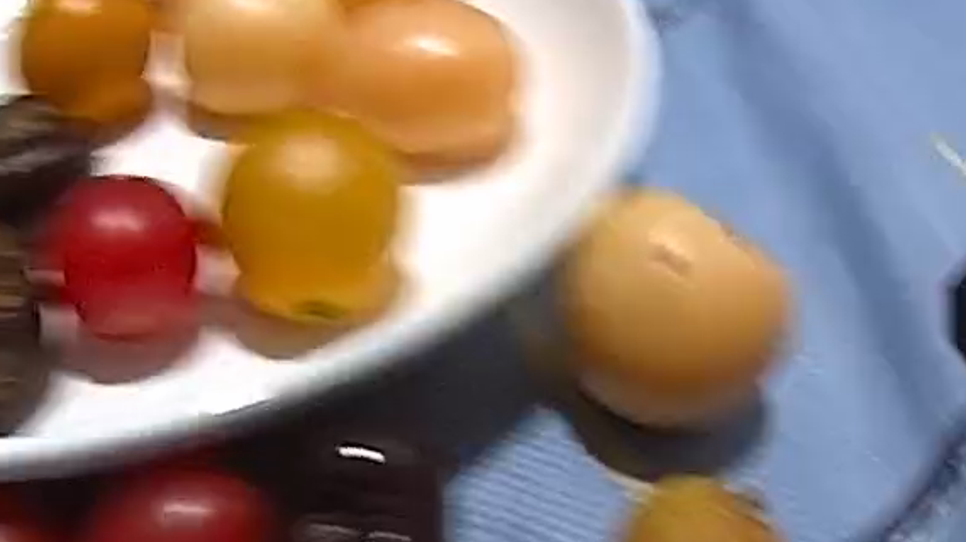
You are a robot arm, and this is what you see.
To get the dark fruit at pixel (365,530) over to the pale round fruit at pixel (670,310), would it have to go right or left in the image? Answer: right
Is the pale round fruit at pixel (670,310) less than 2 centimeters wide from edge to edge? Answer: Nope
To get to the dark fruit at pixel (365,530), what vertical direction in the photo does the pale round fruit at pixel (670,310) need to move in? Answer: down
